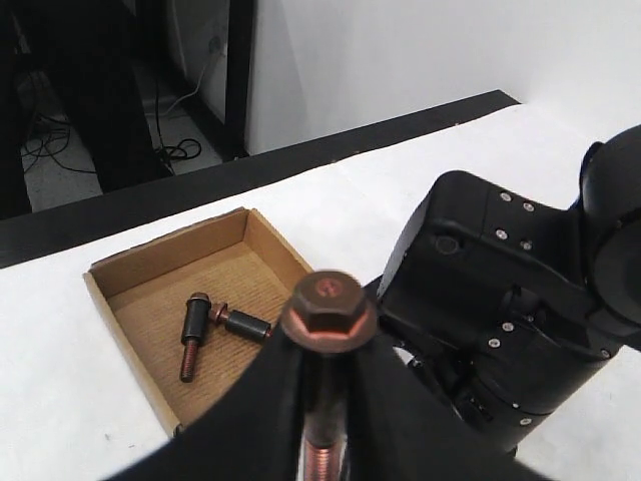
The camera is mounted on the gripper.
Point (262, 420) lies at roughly 73 millimeters from the camera.
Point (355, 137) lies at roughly 660 millimeters from the camera.
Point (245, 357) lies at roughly 399 millimeters from the camera.
